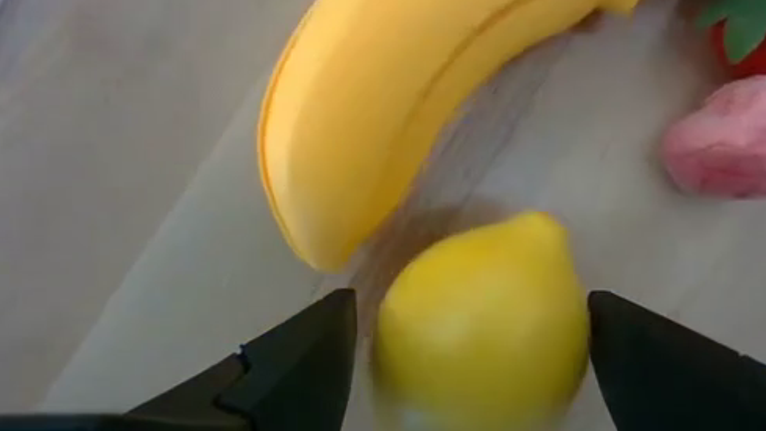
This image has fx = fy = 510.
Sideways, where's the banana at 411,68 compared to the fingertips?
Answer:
Left: 0.5 inches
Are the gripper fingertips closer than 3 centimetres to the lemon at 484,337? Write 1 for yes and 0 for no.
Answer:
1
